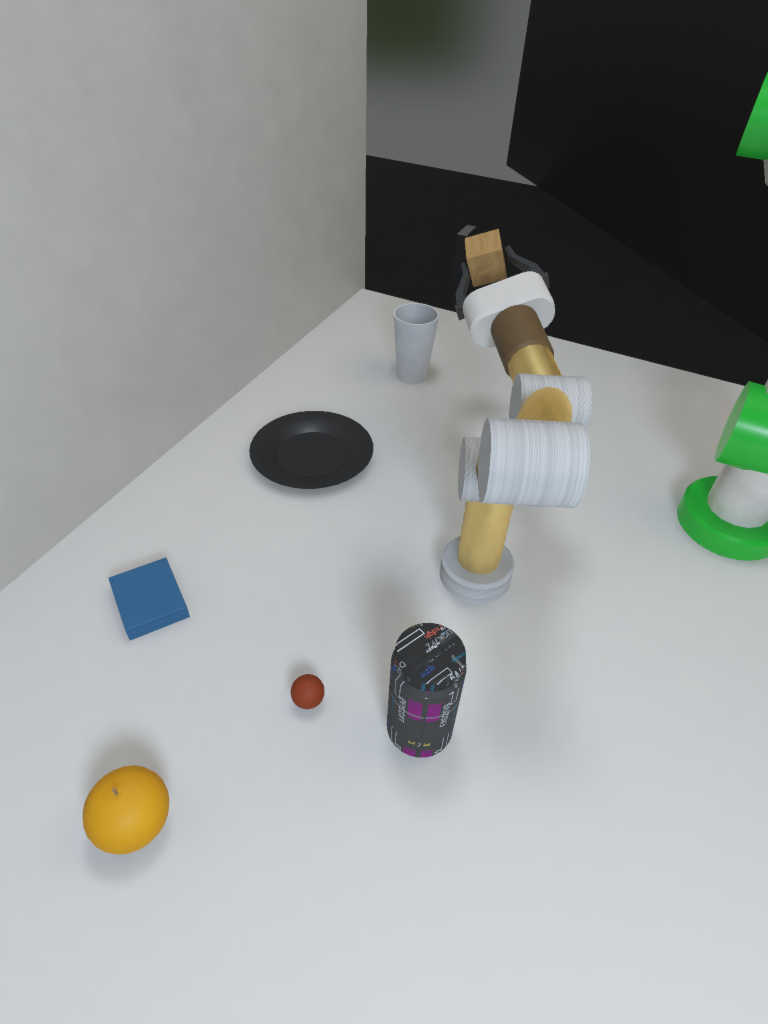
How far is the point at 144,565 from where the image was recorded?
0.721 meters

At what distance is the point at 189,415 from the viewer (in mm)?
915

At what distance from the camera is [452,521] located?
81.4 cm

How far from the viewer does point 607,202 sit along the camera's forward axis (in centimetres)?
392.4

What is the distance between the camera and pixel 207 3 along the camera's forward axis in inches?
27.55

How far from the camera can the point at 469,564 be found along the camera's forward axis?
70.1 centimetres

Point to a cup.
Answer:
[414,340]

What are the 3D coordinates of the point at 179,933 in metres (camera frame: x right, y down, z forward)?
(-0.159, 0.327, 0.487)

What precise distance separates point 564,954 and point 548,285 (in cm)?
67.5

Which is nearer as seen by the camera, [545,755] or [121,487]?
[545,755]

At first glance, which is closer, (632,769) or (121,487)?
(632,769)

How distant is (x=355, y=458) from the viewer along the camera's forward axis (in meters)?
0.882

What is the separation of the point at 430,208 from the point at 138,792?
4375mm

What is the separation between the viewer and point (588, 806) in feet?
1.849

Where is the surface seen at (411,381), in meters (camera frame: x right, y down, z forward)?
(0.045, -0.215, 1.032)

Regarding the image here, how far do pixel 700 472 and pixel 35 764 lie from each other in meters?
0.887

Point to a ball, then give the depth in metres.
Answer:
[307, 691], 0.601 metres

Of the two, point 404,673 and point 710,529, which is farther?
point 710,529

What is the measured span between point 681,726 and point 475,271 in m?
0.580
